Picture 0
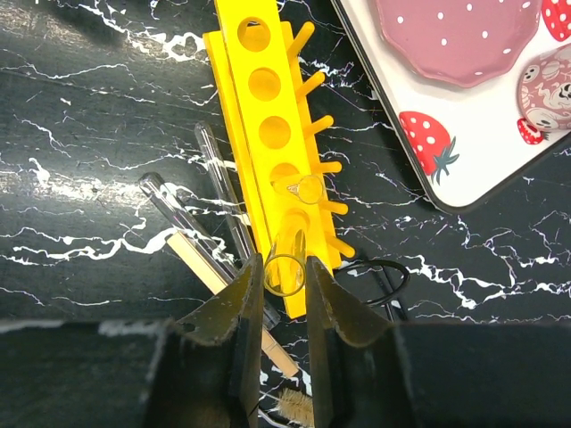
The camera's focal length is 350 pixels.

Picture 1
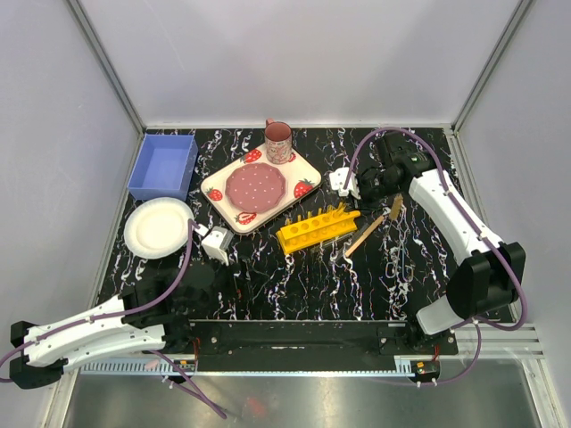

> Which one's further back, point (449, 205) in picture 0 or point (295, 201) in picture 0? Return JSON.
{"estimate": "point (449, 205) in picture 0"}
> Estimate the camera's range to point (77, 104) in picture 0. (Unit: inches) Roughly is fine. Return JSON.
{"estimate_in": 11}
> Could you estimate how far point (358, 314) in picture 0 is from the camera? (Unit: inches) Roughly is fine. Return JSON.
{"estimate_in": 3}
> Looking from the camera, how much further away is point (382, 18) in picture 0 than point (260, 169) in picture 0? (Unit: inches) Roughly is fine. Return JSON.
{"estimate_in": 4}
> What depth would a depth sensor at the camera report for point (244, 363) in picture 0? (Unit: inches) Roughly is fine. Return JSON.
{"estimate_in": 3}
